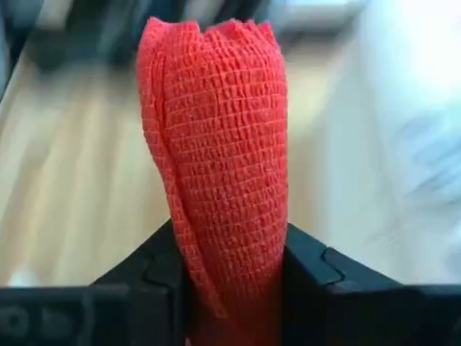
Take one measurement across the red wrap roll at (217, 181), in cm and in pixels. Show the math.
Actual size ≈ 2.9 cm
Opposite edges: (163, 181), (287, 181)
Apparent size = 287 − 163 = 124 px
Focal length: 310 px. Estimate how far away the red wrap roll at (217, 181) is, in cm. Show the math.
Distance = focal length × actual size / apparent size = 310 × 2.9 / 124 = 7.2 cm
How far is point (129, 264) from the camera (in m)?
0.066
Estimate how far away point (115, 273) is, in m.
0.063
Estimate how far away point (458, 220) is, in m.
0.336
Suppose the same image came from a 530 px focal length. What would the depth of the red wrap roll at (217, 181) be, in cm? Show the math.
Distance = focal length × actual size / apparent size = 530 × 2.9 / 124 = 12.4 cm
